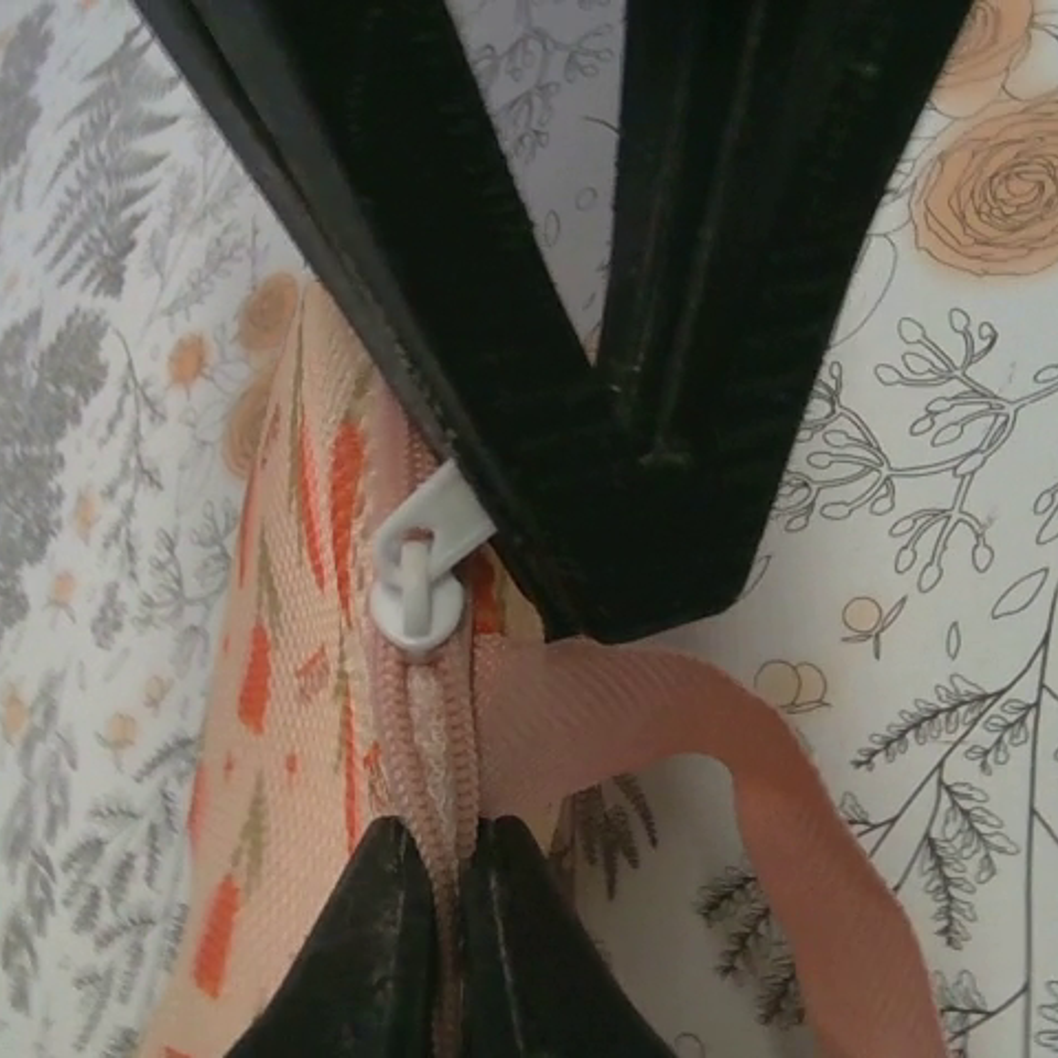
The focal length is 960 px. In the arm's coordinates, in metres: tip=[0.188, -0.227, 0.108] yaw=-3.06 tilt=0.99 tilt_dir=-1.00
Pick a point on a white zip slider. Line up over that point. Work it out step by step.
White zip slider: pixel (417, 594)
Going straight down, the gripper lands at: (765, 889)
Offset right in the image ≈ 0.009 m (measured parallel to the ground, though from here the point appears left of the landing spot)
Offset up in the image ≈ 0.023 m
Image right, in the arm's axes = (cos(yaw), sin(yaw)) = (cos(-3.06), sin(-3.06)) = (-0.997, -0.082)
Image up, in the arm's axes = (-sin(yaw), cos(yaw)) = (0.082, -0.997)
Move = offset right · image right + offset up · image up = 0.009 · (-0.997, -0.082) + 0.023 · (0.082, -0.997) = (-0.007, -0.024) m
New position = tip + move = (0.188, -0.227) + (-0.007, -0.024) = (0.181, -0.251) m
Distance to move = √((-0.007)² + (-0.024)²) = 0.025 m
Already lined up (within 0.02 m)? 0.025 ≥ 0.02, so no
